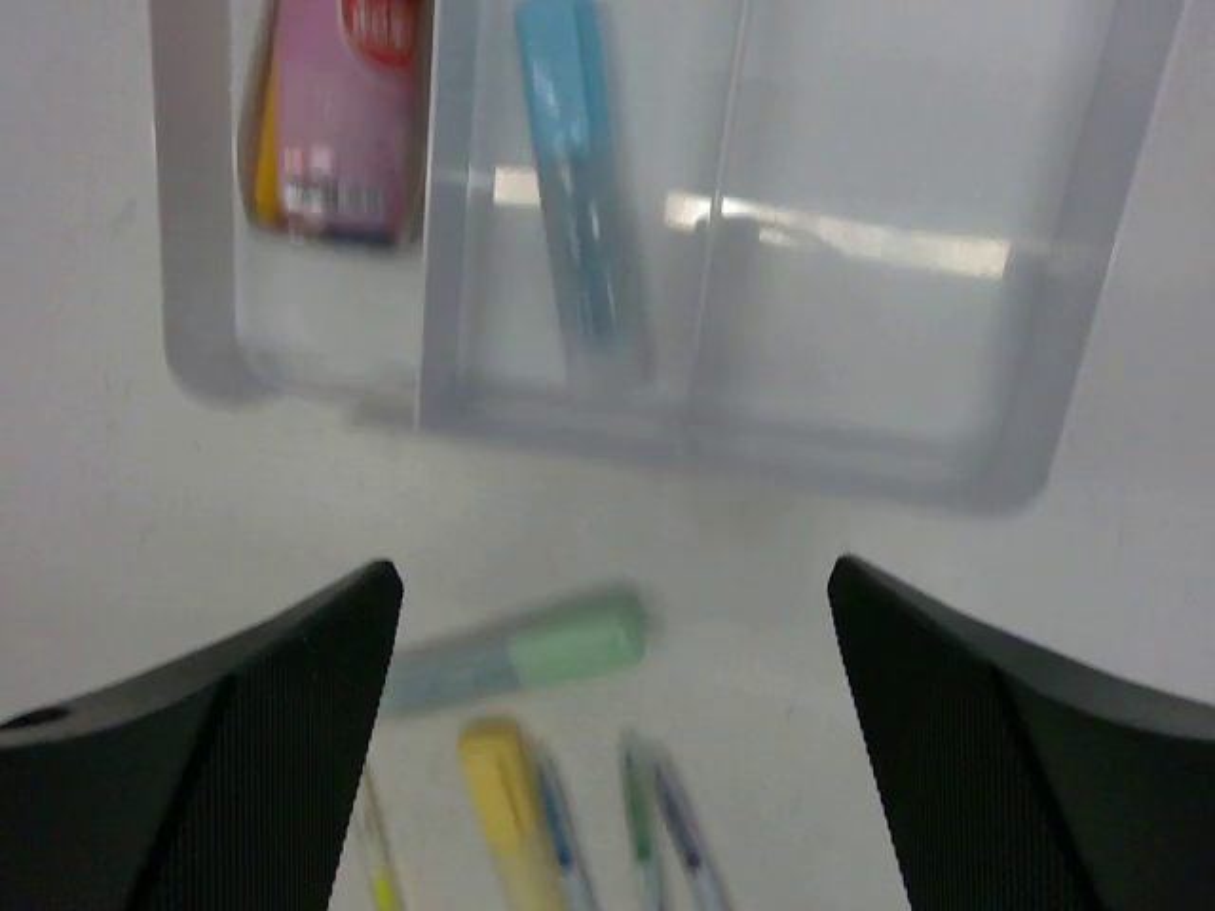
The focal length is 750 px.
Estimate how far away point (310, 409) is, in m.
0.26
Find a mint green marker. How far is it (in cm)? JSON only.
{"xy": [593, 634], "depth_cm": 25.9}
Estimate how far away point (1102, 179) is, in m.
0.21
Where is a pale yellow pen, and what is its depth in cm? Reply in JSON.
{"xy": [369, 824], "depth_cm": 31.1}
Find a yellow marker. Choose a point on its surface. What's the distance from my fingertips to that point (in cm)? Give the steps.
Where the fingertips would meet: pixel (615, 557), depth ≈ 14.9 cm
Yellow marker: pixel (500, 773), depth ≈ 27.7 cm
Ahead = object depth - fingertip depth = 27.7 - 14.9 = 12.8 cm
Right of the fingertips ≈ -4.4 cm
Down from the fingertips ≈ 9.6 cm
Straight-line distance = √(ahead² + right² + down²) = √(12.8² + (-4.4)² + 9.6²) = 16.6 cm
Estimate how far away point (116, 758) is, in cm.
6.6
